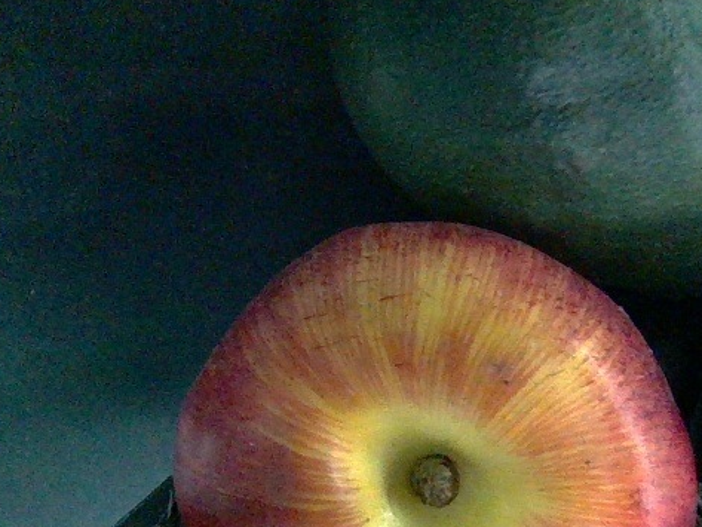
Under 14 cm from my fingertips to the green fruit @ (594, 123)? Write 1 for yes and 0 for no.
1
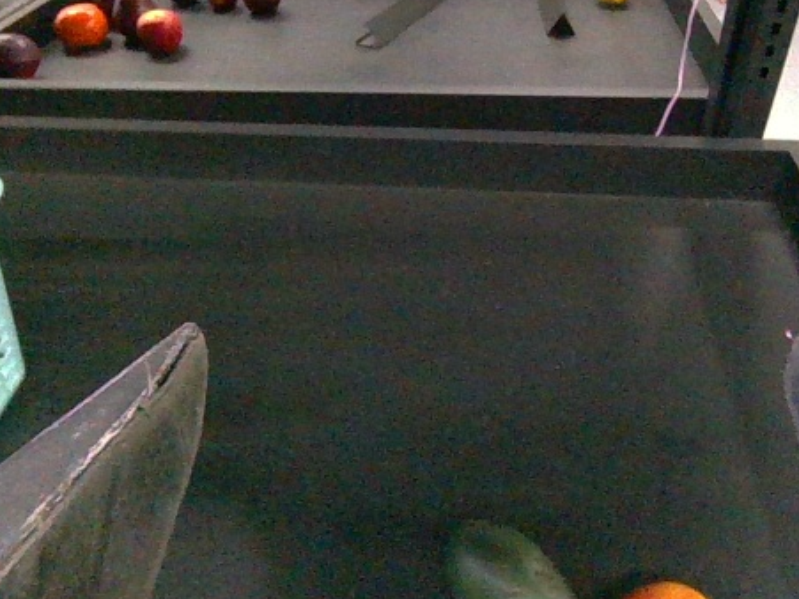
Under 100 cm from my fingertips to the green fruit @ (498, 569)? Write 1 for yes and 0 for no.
1
